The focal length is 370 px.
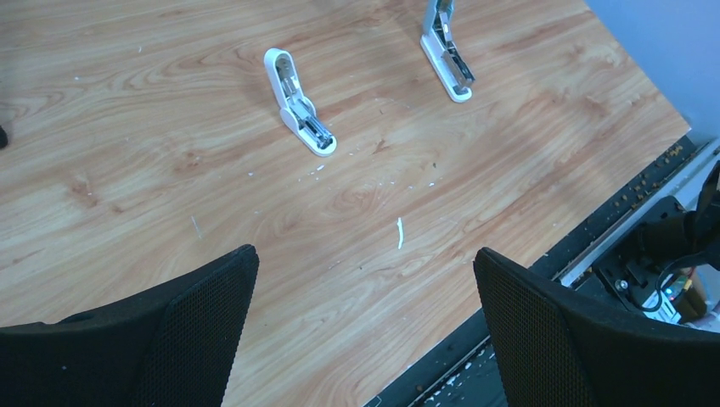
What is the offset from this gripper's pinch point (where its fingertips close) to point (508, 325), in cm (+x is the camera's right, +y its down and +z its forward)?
(4.5, 1.8, -3.6)

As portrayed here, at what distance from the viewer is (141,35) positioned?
1.231ft

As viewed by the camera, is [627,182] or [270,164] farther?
[627,182]

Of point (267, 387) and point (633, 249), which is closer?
point (267, 387)

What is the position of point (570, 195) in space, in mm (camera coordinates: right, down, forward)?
(261, -15, 467)

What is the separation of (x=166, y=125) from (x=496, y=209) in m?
0.36

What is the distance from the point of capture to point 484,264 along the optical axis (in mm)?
136

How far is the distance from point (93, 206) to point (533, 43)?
59.6cm

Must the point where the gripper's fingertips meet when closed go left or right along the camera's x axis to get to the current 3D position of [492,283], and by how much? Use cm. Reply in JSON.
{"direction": "right", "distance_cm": 4.5}

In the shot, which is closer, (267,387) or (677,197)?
(267,387)

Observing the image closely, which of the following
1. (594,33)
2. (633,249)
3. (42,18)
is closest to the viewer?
(42,18)

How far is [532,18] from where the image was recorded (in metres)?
0.57

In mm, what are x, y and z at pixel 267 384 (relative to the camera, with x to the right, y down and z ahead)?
(-82, 147, 302)

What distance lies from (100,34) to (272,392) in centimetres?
38.3

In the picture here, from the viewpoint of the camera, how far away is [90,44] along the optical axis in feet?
1.17

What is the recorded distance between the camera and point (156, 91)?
0.36 m

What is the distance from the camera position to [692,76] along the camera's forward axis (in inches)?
23.54

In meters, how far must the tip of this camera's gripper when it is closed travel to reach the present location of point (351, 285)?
0.21

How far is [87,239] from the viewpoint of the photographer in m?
0.30

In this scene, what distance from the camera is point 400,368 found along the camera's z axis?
1.102 feet

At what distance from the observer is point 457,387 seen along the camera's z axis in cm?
34.5

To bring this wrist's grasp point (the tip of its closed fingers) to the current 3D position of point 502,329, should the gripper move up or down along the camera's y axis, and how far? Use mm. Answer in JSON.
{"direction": "down", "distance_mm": 21}

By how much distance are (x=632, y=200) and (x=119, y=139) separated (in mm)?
621

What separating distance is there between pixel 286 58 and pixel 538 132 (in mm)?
341

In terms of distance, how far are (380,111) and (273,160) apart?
14.0 centimetres

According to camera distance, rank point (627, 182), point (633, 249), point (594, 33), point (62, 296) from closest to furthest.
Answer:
1. point (62, 296)
2. point (633, 249)
3. point (627, 182)
4. point (594, 33)

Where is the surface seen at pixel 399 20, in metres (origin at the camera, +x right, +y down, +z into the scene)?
(0.044, -0.249, 0.487)
